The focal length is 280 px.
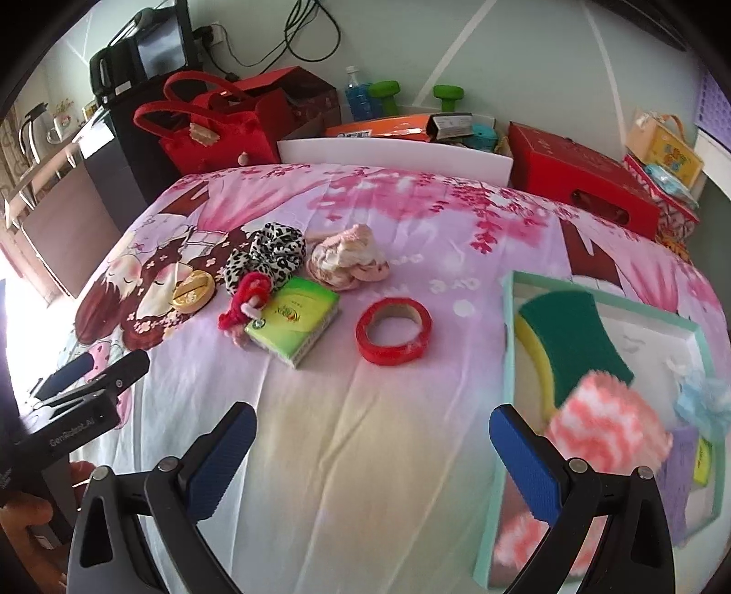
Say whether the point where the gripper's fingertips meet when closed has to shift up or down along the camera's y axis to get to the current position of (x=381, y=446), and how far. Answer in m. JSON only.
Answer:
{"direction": "down", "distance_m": 0.043}

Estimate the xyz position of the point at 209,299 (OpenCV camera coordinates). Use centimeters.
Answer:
(-15.6, -2.2, 23.9)

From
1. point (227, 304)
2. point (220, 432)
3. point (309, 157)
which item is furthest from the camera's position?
point (309, 157)

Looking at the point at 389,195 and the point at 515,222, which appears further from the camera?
the point at 389,195

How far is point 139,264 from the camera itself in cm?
28.1

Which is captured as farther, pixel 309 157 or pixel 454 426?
pixel 309 157

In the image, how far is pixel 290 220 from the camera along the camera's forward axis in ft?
1.025

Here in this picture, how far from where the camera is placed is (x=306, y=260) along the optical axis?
0.837 ft

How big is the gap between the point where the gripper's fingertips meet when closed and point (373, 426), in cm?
5.6

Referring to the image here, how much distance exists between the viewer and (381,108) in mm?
534

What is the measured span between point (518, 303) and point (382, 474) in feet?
0.525

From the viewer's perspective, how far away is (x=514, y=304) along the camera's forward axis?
19.8 centimetres

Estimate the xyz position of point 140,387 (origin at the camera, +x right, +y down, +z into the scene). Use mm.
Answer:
(-215, 61, 193)

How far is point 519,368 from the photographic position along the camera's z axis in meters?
0.190

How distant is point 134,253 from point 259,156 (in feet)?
0.957

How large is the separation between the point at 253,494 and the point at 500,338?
0.703ft

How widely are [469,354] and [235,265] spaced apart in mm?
195

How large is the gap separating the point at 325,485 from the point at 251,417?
0.087 meters

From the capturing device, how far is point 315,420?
17.9 centimetres

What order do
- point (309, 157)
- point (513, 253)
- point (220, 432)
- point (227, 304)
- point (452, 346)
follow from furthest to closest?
1. point (309, 157)
2. point (513, 253)
3. point (227, 304)
4. point (452, 346)
5. point (220, 432)

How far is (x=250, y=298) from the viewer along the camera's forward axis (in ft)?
0.633

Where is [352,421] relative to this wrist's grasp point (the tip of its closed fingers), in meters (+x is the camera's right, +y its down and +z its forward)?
(-0.013, 0.029, 0.048)

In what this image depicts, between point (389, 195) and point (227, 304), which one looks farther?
point (389, 195)

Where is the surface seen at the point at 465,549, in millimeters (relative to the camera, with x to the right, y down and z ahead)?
(58, 139, 123)

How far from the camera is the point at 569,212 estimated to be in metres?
0.312

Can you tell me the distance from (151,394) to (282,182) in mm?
339

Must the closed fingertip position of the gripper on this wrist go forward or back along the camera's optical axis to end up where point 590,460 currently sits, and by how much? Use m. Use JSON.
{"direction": "back", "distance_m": 0.029}
